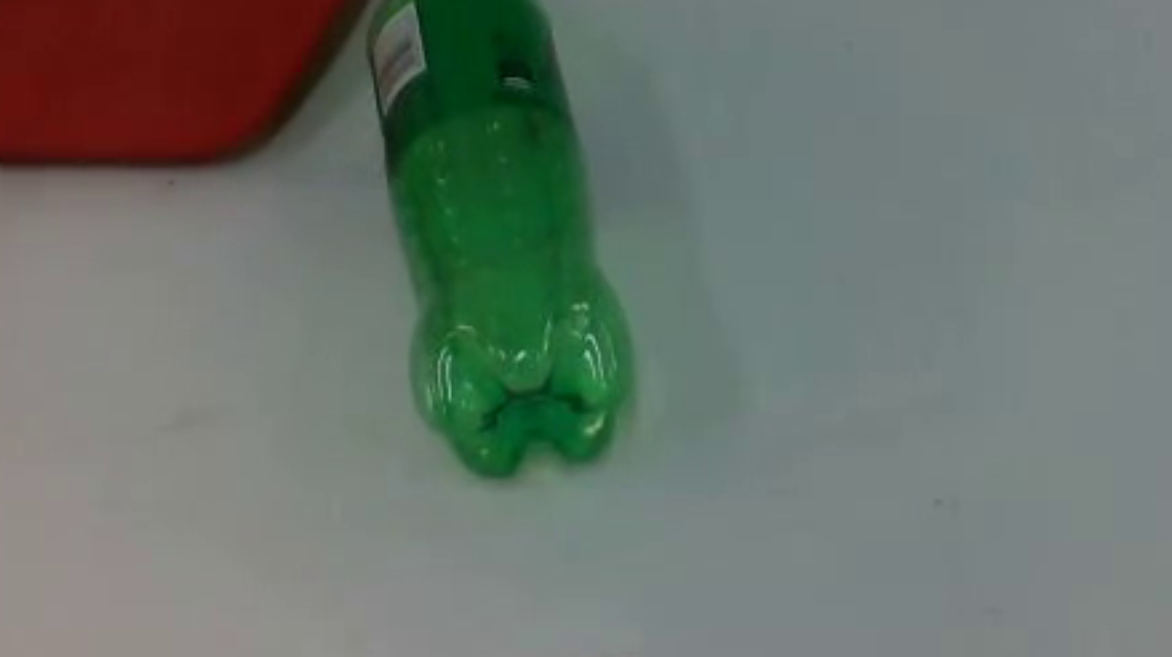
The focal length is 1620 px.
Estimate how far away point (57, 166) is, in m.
0.560
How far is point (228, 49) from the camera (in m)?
0.592
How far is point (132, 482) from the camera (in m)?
0.476
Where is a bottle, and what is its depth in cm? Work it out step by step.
Position in the image: (519, 353)
Opposite edges: (391, 187), (579, 162)
Apparent size = sqrt((579 - 391)^2 + (187 - 162)^2) = 190 px
True size ≈ 5.7 cm
Depth = focal length * true size / apparent size = 1620 * 5.7 / 190 = 48.6 cm
